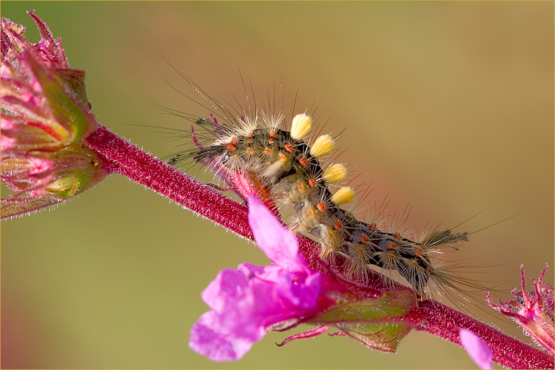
Along the viewing direction, how far away is the pink flower near (256, 292) in m? A rough figure will do. Answer: 0.06
